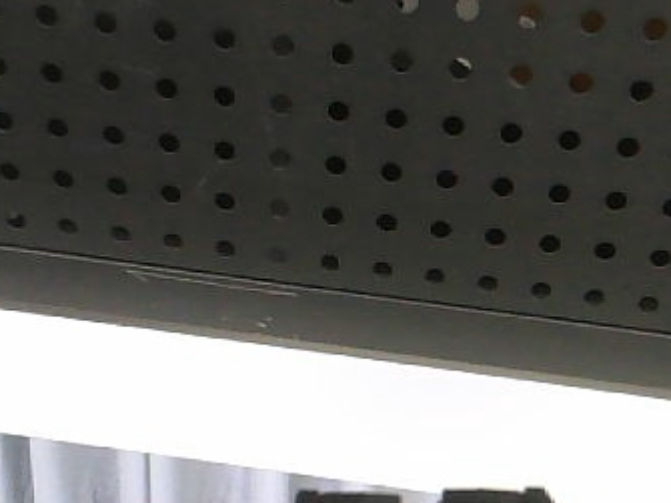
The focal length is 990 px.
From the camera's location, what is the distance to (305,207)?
294mm

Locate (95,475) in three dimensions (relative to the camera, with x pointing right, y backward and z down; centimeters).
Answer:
(-30.6, -129.2, 28.8)

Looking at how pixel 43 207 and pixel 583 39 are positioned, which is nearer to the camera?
pixel 583 39

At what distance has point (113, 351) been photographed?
1.039ft

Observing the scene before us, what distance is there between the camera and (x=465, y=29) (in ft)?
0.863

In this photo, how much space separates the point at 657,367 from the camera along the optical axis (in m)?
0.298

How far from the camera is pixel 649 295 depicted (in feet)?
0.939

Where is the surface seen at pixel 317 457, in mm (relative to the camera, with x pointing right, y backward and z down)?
(-6, -300, 63)

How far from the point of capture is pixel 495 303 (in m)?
0.297

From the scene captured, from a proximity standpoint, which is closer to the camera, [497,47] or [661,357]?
[497,47]

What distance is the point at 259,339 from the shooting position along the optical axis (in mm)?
316

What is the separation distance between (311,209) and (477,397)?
78mm

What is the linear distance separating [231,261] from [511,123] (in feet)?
0.313

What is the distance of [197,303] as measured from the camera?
315mm

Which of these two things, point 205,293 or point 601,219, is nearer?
point 601,219

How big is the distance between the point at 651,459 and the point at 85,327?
18.1 centimetres

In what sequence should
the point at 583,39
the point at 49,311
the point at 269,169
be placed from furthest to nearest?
the point at 49,311 → the point at 269,169 → the point at 583,39

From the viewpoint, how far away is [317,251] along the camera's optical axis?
0.300m

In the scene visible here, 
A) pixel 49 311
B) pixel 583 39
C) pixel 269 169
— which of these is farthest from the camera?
pixel 49 311

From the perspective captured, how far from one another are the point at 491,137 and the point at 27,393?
6.38 inches

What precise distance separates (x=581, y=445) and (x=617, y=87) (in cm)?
10.8

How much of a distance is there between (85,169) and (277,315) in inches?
2.80

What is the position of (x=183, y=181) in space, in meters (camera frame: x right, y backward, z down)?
(-0.044, -0.297, -0.020)
